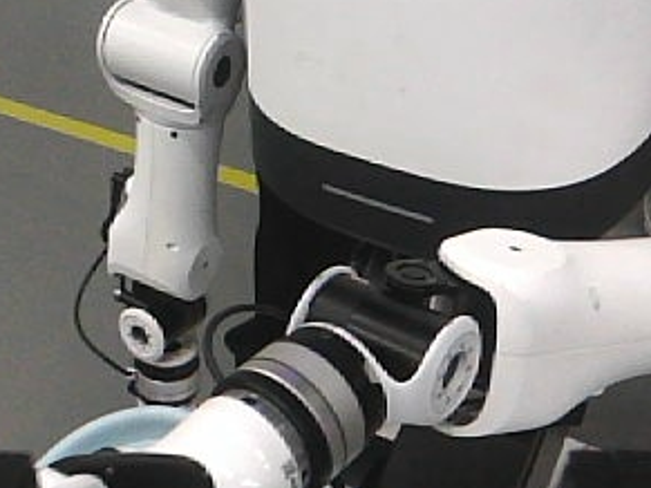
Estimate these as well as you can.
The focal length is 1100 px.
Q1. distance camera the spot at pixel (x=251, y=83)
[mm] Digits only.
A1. 702

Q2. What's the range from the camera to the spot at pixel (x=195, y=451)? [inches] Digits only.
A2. 16.1

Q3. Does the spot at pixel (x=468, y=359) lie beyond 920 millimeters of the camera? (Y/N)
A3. N.

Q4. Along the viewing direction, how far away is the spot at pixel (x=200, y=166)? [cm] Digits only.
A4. 87.8

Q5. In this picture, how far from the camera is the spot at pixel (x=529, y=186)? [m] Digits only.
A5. 0.614

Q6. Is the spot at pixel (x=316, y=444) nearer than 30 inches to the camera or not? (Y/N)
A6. Y.

